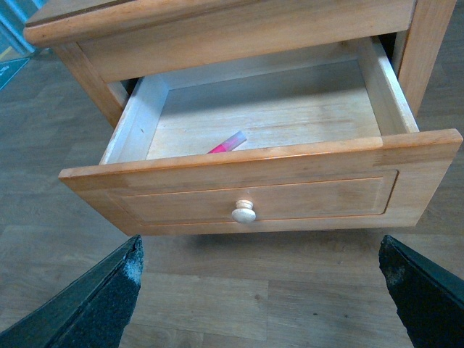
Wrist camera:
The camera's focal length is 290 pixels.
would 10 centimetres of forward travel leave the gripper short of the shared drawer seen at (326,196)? yes
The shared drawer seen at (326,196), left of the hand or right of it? right
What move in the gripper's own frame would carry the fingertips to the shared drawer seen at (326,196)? right 8.4 centimetres / down 8.9 centimetres / forward 16.1 centimetres
